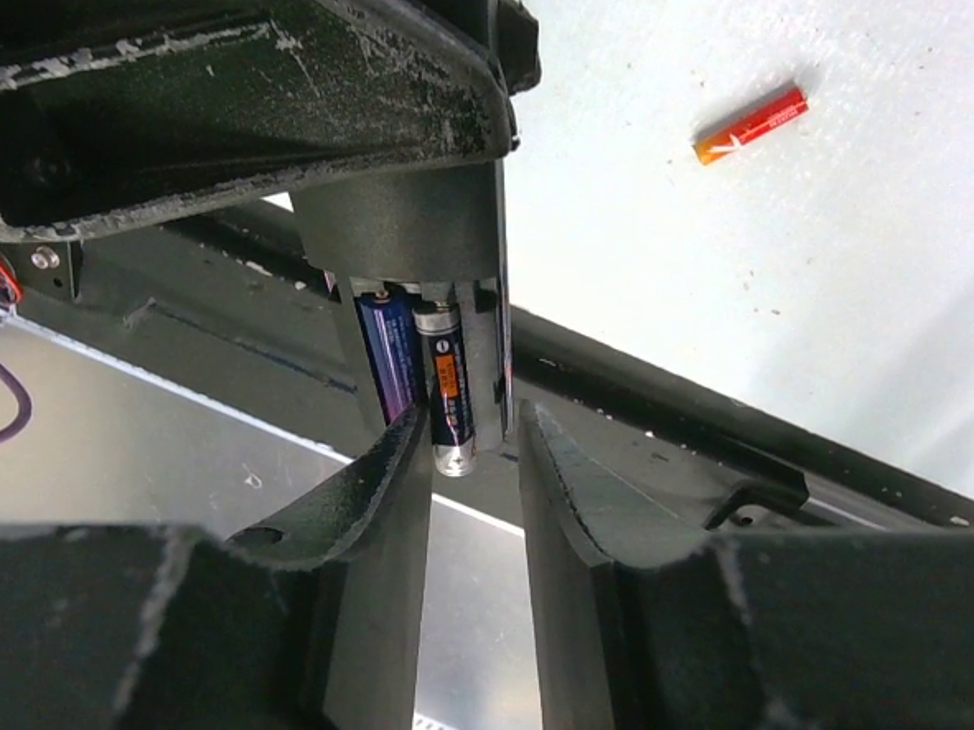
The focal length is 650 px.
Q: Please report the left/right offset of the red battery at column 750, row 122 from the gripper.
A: Right: 106 mm
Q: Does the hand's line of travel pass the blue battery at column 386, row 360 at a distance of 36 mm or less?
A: Yep
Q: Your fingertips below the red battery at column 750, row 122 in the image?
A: Yep
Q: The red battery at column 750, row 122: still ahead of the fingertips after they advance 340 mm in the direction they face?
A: Nope
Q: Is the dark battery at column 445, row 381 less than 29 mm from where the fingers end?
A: Yep
